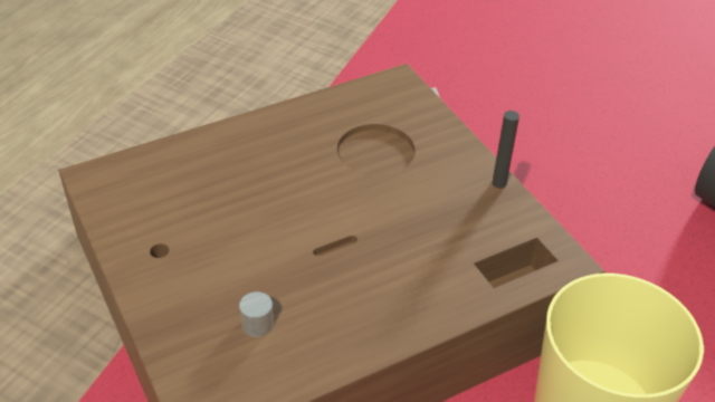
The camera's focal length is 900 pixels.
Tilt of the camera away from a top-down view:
45°
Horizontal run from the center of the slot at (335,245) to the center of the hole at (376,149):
3 inches
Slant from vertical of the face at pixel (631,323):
4°
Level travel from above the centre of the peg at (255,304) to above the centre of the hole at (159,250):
3 inches
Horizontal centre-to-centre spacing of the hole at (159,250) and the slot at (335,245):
3 inches
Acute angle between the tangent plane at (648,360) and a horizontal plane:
86°
